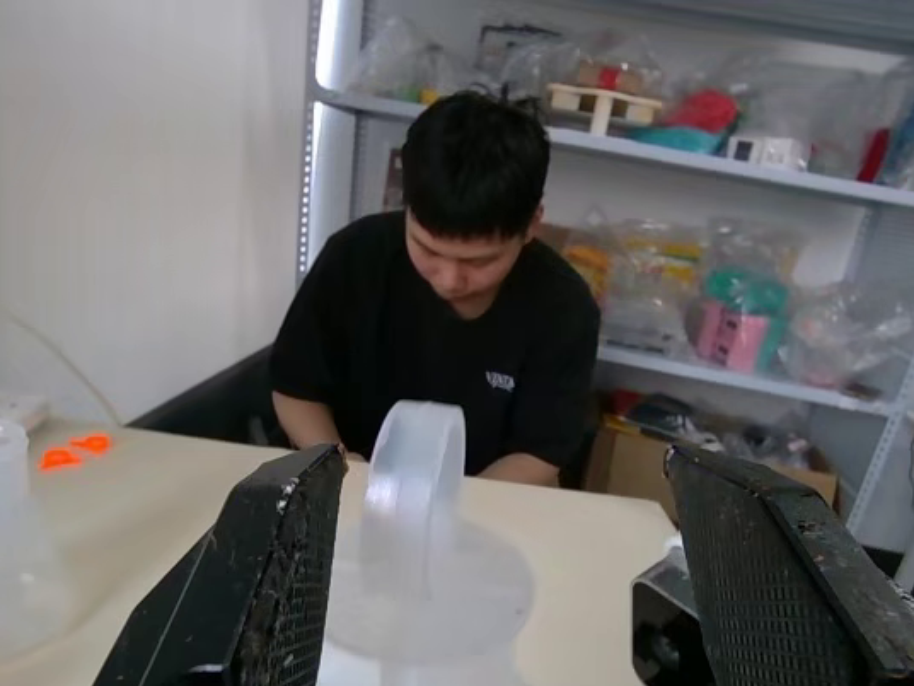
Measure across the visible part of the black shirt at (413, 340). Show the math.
Real size ≈ 45.3 cm
Edges: (287, 316), (591, 374)
Size in pixels = √((591 - 287)² + (374 - 316)²) = 309 px
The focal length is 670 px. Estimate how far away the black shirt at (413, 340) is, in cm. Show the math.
Distance from the camera = focal length × real size / size in pixels = 670 × 45.3 / 309 = 98.2 cm
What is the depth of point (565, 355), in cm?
96.7
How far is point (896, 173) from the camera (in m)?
1.490
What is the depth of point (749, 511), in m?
0.080
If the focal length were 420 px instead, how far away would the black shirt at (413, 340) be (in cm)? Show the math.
Distance from the camera = focal length × real size / size in pixels = 420 × 45.3 / 309 = 61.6 cm
